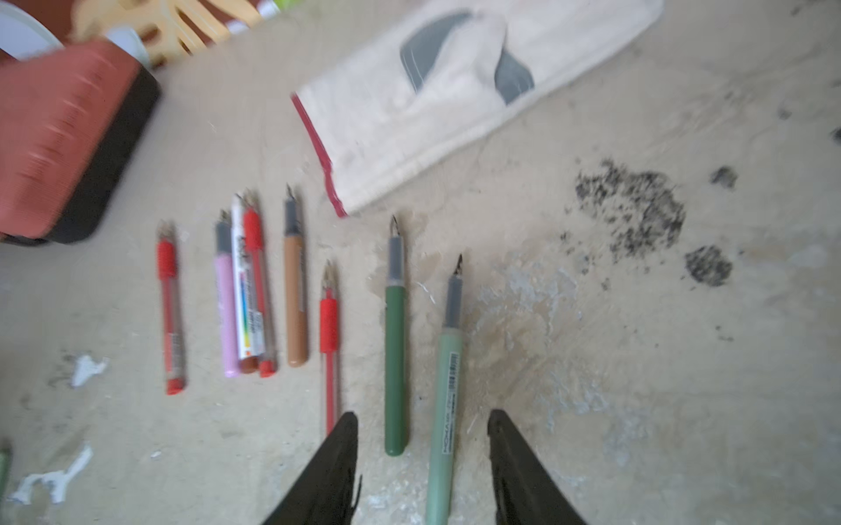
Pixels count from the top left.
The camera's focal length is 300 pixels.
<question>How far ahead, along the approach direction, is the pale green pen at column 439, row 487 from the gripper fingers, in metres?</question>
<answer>0.017</answer>
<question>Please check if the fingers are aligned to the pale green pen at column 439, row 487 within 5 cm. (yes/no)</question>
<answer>No.</answer>
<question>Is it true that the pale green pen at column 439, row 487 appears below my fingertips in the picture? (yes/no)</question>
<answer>Yes.</answer>
